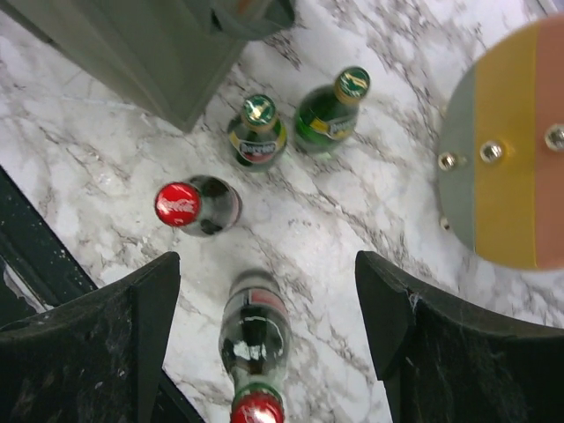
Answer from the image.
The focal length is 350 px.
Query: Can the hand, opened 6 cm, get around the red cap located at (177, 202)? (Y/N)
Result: Y
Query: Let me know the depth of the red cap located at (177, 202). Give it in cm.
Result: 20.6 cm
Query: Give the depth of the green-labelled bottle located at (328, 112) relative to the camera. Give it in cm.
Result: 32.3 cm
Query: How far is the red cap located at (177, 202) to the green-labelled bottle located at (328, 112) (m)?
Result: 0.180 m
